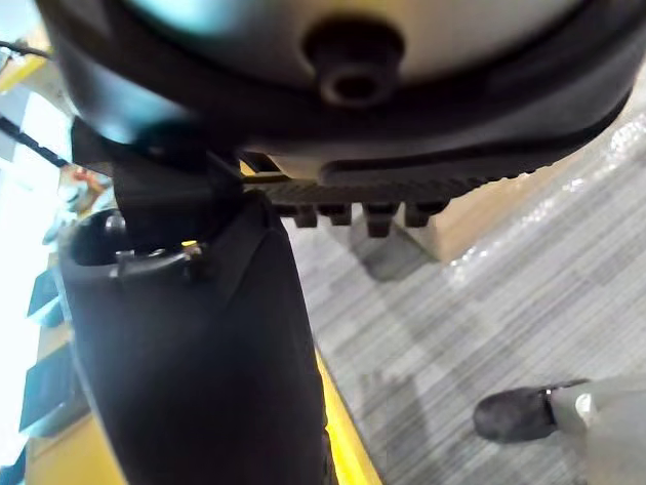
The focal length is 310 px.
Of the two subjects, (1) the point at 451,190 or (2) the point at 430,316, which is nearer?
(1) the point at 451,190

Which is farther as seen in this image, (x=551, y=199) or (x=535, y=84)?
(x=551, y=199)

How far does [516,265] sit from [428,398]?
0.324 meters

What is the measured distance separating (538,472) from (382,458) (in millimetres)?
250

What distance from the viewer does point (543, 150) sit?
0.065m

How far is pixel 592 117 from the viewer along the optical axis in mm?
60

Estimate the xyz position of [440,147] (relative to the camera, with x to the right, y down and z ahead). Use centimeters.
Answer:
(2.3, -1.9, 6.1)

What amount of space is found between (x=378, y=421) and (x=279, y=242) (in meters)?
0.637

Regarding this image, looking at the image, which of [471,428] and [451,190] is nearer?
[451,190]

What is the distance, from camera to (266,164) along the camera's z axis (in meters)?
0.074

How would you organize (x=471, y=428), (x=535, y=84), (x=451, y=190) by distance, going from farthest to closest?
(x=471, y=428)
(x=451, y=190)
(x=535, y=84)

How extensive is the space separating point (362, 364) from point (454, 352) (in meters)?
0.187

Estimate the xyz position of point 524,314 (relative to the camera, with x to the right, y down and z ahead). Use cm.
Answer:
(39.1, 13.9, 59.4)

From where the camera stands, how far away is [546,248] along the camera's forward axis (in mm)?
630

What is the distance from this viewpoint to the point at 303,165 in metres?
0.067

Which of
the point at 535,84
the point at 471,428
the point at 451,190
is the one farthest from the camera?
the point at 471,428

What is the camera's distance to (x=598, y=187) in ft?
2.120

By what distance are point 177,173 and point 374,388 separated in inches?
25.99

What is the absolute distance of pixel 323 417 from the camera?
0.292 feet

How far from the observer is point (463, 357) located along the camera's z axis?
596 millimetres

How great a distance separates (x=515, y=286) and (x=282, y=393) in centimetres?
68.3

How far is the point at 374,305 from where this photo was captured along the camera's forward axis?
69.6 cm

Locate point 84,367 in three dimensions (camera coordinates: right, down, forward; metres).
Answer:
(-0.039, 0.021, 0.051)
